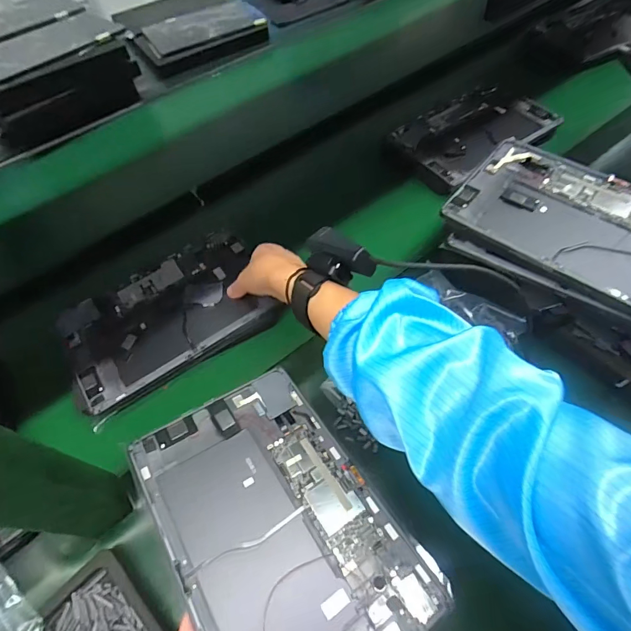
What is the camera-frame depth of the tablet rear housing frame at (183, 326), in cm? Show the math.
Edges: (80, 408), (276, 302)
Real span across the line of sight ≈ 28.0 cm
Span in the image = sqrt((276 - 80)^2 + (408 - 302)^2) = 223 px
Focal length ≈ 400 px
Depth = focal length * real span / span in the image = 400 * 28.0 / 223 = 50.2 cm
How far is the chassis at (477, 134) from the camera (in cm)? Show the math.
Edges: (387, 145), (562, 119)
Real span across the line of sight ≈ 29.1 cm
Span in the image = sqrt((562 - 387)^2 + (145 - 119)^2) = 177 px
Depth = focal length * real span / span in the image = 400 * 29.1 / 177 = 65.8 cm
